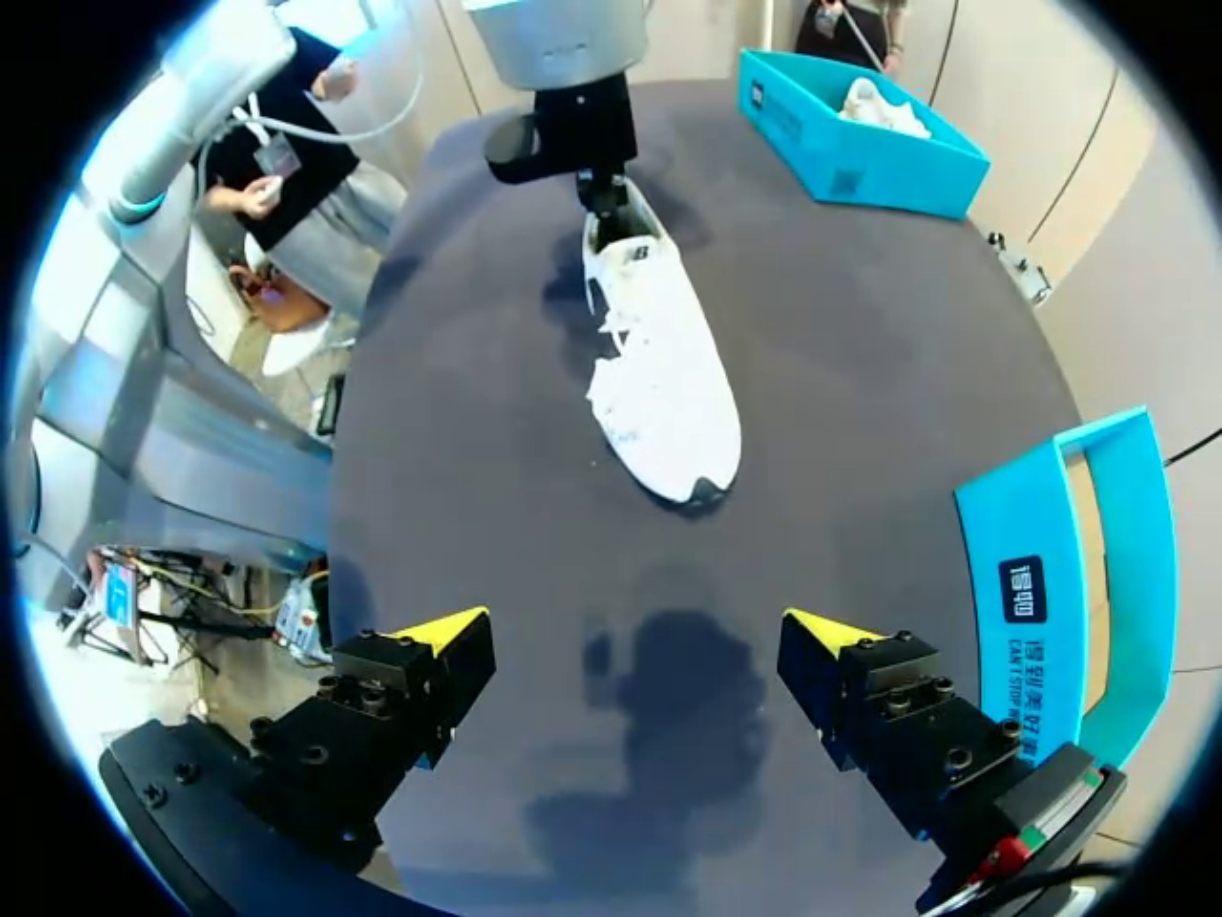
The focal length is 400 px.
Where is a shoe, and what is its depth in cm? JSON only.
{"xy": [659, 392], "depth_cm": 27.3}
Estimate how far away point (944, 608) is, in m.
0.268
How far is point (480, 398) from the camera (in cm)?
37.1
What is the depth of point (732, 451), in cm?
27.2
